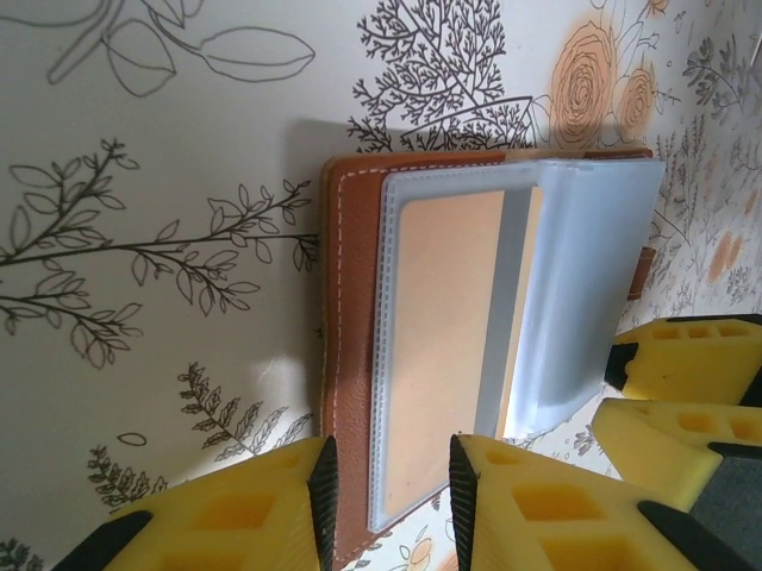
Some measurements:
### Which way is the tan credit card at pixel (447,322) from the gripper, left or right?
Right, judging by the image.

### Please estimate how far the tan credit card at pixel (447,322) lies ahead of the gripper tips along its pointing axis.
Around 0.031 metres to go.

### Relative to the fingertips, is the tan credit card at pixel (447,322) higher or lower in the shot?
In the shot, the tan credit card at pixel (447,322) appears higher than the fingertips.

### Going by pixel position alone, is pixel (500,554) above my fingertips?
No.

